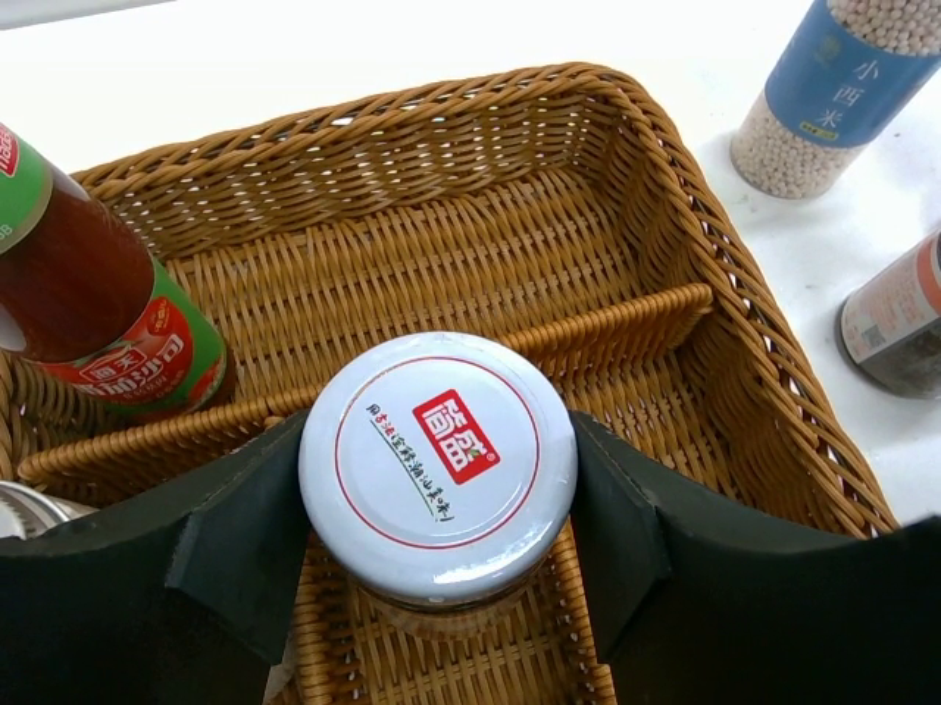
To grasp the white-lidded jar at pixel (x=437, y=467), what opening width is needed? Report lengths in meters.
I'd put it at 0.057 m.

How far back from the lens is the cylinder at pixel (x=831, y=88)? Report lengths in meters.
Around 0.247 m.

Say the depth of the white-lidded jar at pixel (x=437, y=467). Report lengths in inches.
Roughly 4.6 in from the viewpoint.

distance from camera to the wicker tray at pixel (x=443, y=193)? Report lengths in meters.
About 0.290 m from the camera.

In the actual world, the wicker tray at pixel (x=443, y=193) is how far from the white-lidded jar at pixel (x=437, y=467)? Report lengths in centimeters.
Straight line: 20.4 cm.

